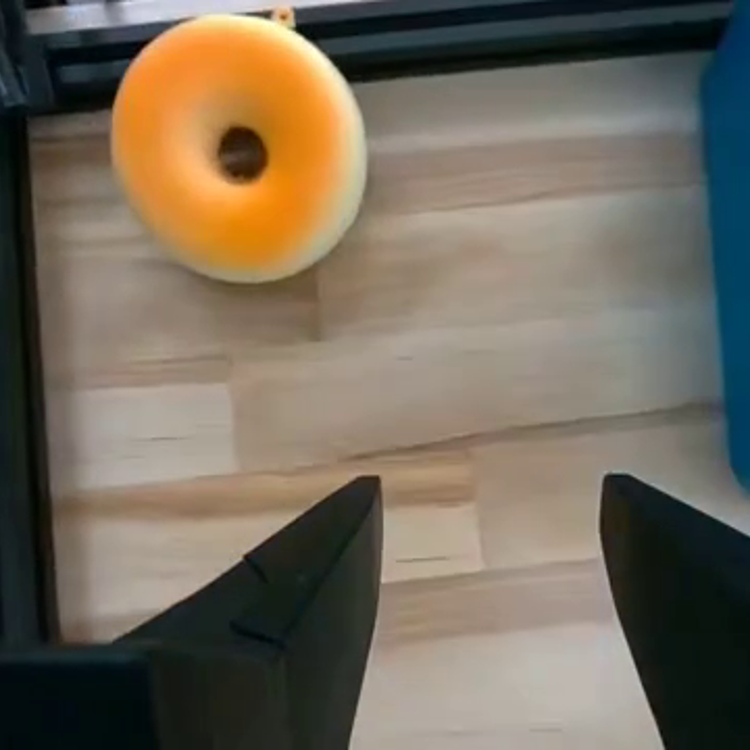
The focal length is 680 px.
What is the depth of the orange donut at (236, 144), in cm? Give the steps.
Actual span ≈ 7.7 cm
Edges: (132, 201), (350, 92)
Span in the image = √((350 − 132)² + (201 − 92)²) = 244 px
Depth = focal length × actual span ÷ span in the image = 680 × 7.7 ÷ 244 = 21.5 cm
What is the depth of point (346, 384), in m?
0.24
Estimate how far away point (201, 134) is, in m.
0.21
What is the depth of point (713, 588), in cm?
7.2
